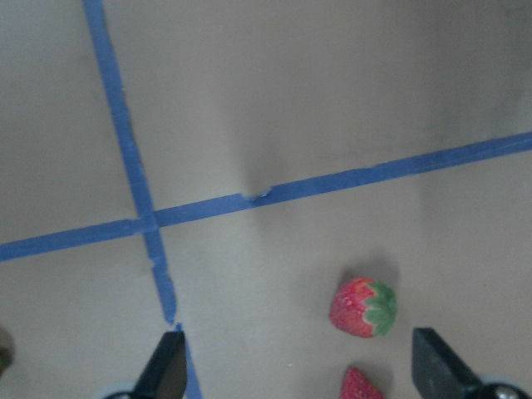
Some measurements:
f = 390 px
Input: Tell the distance of the fingers tips to the strawberry seen at (362, 312). Measure in m. Answer in JSON.
Output: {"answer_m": 0.050}
